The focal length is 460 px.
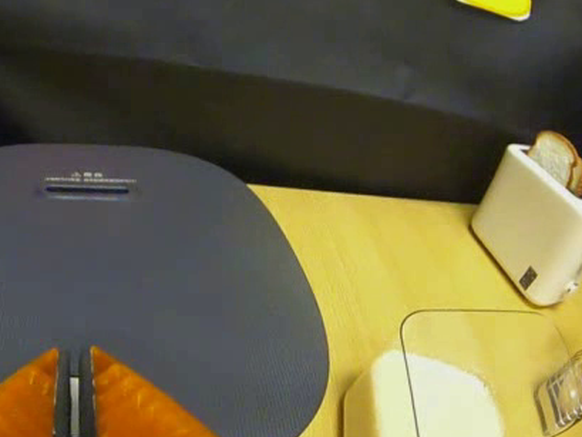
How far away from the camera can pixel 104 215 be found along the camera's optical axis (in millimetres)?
208

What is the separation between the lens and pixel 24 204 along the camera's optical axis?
196 mm

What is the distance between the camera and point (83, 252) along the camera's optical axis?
183mm

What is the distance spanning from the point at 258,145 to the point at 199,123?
94 mm

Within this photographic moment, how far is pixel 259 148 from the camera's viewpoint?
2.143 feet

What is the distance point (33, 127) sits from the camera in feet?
1.866

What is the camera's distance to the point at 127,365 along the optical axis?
14.7 cm

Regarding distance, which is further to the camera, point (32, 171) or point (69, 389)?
point (32, 171)

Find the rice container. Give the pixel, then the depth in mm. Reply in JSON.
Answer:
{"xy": [424, 406], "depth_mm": 335}

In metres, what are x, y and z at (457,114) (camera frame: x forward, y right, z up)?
(0.629, 0.262, 0.155)

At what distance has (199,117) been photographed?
59.9 centimetres

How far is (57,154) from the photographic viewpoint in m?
0.243

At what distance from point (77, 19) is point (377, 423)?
1.935 feet

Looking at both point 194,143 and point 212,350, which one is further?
point 194,143

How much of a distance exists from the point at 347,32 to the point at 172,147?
313mm

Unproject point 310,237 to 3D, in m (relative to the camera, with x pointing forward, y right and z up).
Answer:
(0.599, 0.027, -0.027)

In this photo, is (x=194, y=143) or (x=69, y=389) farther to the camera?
(x=194, y=143)

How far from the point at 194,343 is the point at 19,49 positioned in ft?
1.797

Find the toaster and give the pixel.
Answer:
[542, 221]

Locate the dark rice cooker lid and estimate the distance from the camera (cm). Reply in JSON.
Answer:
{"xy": [78, 261], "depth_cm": 17.8}
